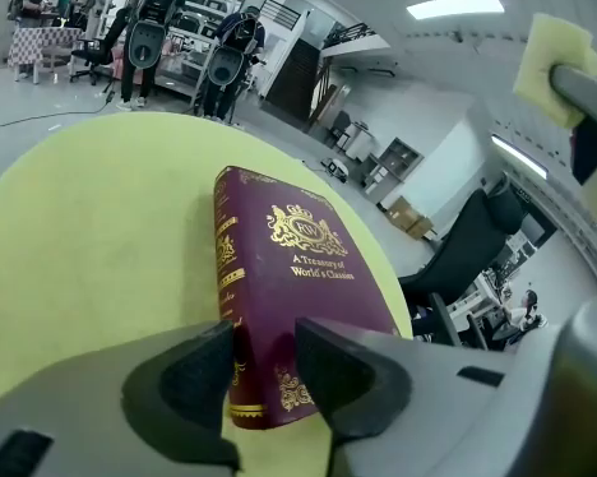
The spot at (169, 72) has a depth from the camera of 6 ft.
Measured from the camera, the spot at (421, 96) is 10 ft away.
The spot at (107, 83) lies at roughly 4 ft from the camera.
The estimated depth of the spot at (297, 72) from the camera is 15 ft.
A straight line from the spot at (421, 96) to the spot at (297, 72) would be 11 ft long.
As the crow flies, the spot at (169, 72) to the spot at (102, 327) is 12 ft.
